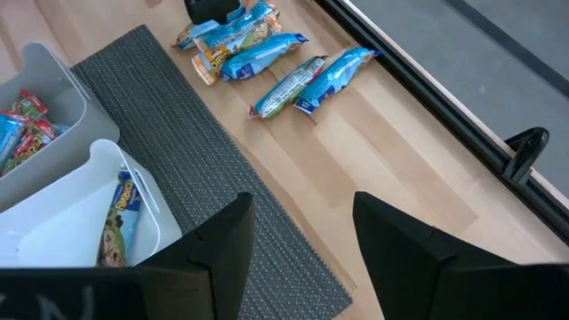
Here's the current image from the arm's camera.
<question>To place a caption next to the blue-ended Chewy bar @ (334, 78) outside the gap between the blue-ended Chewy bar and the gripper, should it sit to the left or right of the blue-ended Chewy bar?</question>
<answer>Right.</answer>
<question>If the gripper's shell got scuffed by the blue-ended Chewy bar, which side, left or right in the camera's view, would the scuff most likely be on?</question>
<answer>Right.</answer>
